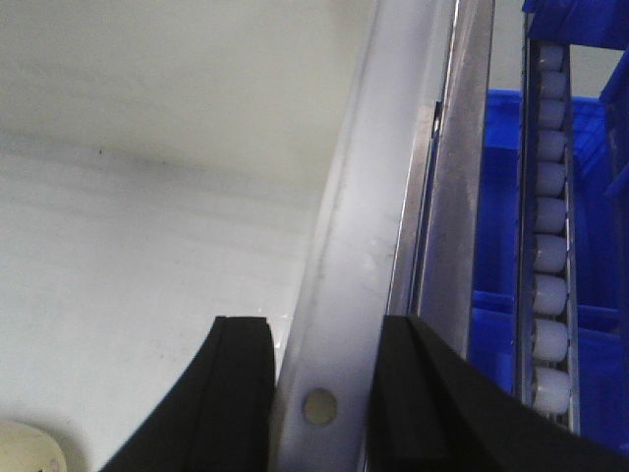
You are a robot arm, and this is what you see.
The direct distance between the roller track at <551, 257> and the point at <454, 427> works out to 35.0cm.
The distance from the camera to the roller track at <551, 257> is 38.3cm.
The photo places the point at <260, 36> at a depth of 21.7cm.
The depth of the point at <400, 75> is 14.2cm.
